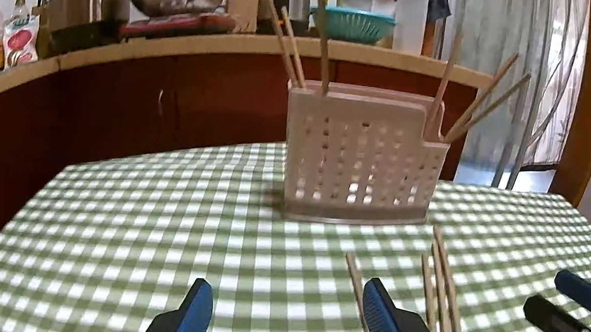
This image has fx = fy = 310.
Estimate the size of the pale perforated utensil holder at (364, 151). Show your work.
True size: about 15.7 cm
Edge pixels: (361, 223), (370, 87)
Size in pixels = sqrt((370 - 361)^2 + (223 - 87)^2) = 136 px
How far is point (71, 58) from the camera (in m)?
0.571
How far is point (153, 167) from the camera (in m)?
0.434
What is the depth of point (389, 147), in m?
0.298
